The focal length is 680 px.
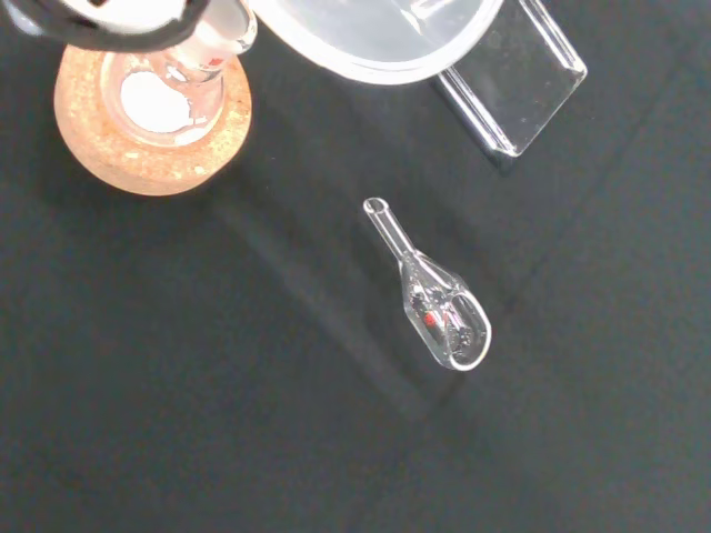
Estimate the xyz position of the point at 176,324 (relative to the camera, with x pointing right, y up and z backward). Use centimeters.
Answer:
(-8.2, -2.6, -30.7)

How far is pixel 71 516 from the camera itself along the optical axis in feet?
0.906

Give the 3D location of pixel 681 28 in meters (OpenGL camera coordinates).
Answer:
(0.247, 0.183, -0.523)

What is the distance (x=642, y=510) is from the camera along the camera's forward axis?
0.437 metres

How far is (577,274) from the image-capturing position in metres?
0.435

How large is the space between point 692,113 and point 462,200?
9.35 inches

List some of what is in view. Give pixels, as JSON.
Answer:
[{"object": "small glass scoop", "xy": [434, 301]}]

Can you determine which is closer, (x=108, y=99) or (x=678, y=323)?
(x=108, y=99)

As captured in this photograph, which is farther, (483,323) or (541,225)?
(541,225)

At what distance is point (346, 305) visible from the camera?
350 mm

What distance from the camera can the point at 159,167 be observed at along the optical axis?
28.4 cm

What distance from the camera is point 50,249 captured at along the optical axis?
0.936 ft

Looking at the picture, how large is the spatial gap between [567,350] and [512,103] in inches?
6.19

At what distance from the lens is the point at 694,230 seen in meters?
0.499

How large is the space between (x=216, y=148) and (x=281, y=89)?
6.9cm

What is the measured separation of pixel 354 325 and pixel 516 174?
149mm

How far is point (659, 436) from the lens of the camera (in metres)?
0.453

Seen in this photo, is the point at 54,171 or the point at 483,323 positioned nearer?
the point at 54,171
